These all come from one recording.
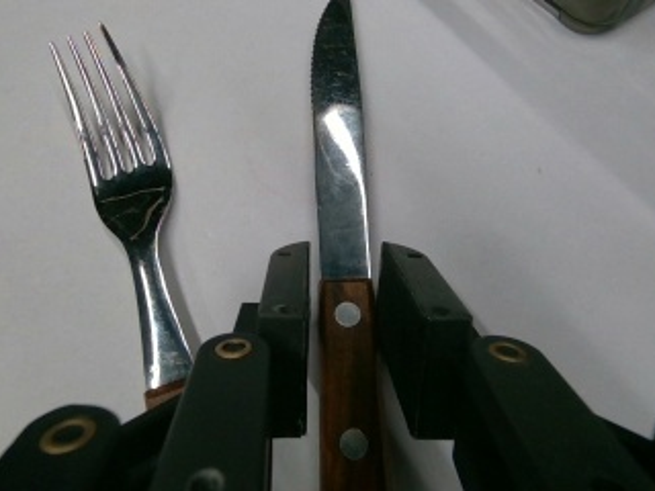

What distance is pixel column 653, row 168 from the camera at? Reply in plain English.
Somewhere near 12.5 centimetres.
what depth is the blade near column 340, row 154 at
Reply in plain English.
That's 12.3 centimetres.
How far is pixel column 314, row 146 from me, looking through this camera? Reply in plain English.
That's 13.1 centimetres.
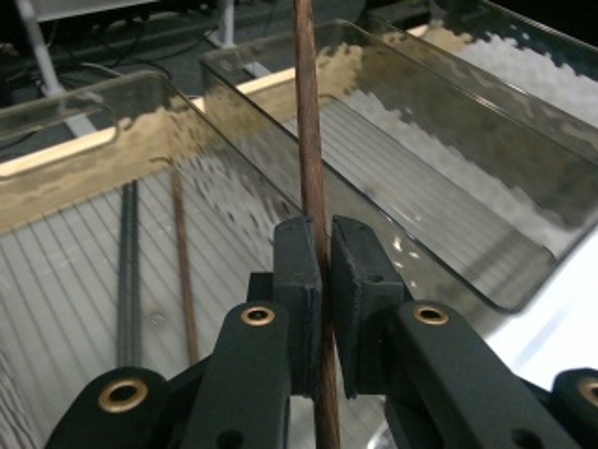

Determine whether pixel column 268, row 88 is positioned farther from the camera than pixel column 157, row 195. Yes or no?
yes
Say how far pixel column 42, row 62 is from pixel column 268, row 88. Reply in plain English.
Somewhere around 130.0 centimetres.
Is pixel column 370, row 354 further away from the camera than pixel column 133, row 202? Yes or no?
no
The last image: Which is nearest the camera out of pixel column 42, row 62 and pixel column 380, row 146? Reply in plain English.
The closer one is pixel column 380, row 146.
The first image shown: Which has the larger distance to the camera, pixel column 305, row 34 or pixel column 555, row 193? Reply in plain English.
pixel column 305, row 34
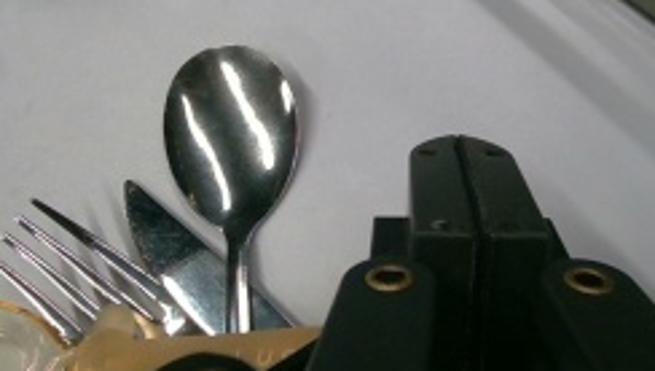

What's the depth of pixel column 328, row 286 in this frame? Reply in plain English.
14.2 centimetres or so.
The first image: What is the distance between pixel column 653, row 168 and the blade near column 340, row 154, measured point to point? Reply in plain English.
Around 8.5 centimetres.
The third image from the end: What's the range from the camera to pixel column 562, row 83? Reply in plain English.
I'd estimate 13.7 centimetres.
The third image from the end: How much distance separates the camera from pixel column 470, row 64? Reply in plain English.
14.1 centimetres, roughly.
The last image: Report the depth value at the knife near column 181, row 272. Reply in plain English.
15.2 centimetres, roughly.
